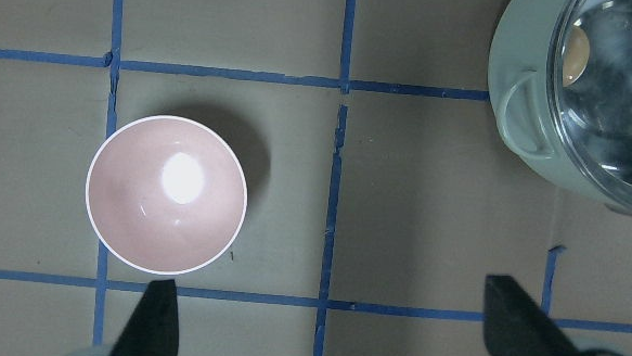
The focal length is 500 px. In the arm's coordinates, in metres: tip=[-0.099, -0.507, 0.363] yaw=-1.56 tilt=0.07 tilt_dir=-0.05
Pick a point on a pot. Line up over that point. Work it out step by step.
Pot: at (513, 55)
Where the gripper would land: (301, 151)
Gap right in the picture ~ 0.185 m
Gap up in the picture ~ 0.090 m
Picture right, in the arm's axes = (cos(yaw), sin(yaw)) = (cos(-1.56), sin(-1.56)) = (0.011, -1.000)
Picture up, in the arm's axes = (-sin(yaw), cos(yaw)) = (1.000, 0.011)
Move = gap right * picture right + gap up * picture up = 0.185 * (0.011, -1.000) + 0.090 * (1.000, 0.011) = (0.092, -0.184) m
New position = tip + move = (-0.099, -0.507) + (0.092, -0.184) = (-0.007, -0.691) m
Length of the move = sqrt(0.092**2 + (-0.184)**2) = 0.206 m
Already lined up (within 0.02 m)? 0.206 >= 0.02, so no
